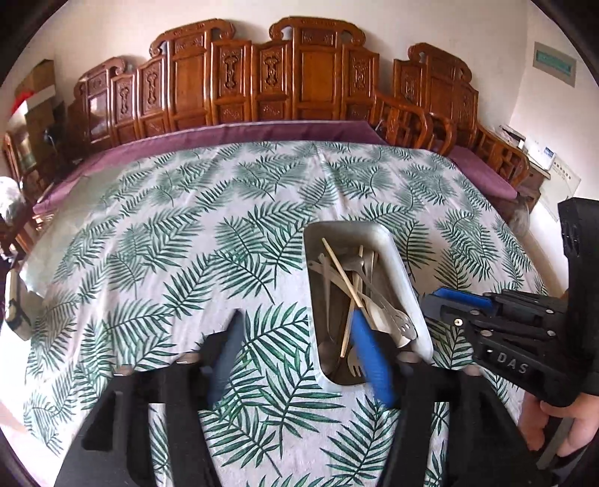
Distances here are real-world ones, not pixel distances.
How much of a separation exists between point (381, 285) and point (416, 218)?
0.645ft

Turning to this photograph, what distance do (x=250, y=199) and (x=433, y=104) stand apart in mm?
1394

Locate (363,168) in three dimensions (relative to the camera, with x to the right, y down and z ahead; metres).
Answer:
(0.160, -0.214, 0.528)

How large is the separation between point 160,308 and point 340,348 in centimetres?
23.9

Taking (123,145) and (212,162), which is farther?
(123,145)

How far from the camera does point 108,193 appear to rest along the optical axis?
1.470ft

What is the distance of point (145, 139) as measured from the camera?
39.52 inches

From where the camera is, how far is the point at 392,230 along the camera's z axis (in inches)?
15.13

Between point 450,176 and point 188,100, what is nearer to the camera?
point 450,176

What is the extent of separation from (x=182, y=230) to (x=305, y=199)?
23.2 centimetres

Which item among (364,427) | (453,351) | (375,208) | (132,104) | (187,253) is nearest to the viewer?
(364,427)

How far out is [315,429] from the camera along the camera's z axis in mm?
188

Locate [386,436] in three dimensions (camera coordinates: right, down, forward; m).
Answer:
(0.095, 0.196, 0.179)

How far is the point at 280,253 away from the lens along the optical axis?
0.339m

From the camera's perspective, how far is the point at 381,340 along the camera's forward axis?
9.5 cm

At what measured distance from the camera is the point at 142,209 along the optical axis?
1.316 ft

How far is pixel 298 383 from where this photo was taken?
222mm

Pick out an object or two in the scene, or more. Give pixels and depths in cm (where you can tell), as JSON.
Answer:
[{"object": "tablecloth", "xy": [187, 232], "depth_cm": 36.0}, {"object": "fork", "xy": [355, 365]}, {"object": "grey rectangular tray", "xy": [402, 269], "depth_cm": 26.4}]
